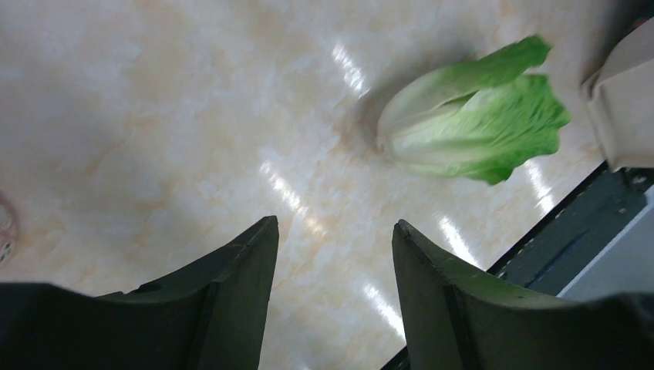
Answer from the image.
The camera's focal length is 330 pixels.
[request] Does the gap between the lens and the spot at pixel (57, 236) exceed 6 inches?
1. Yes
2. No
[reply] 1
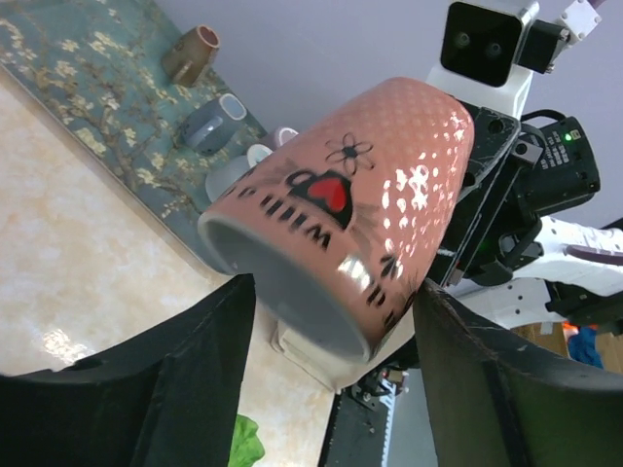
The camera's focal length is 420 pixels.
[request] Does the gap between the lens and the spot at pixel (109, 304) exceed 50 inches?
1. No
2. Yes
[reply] 1
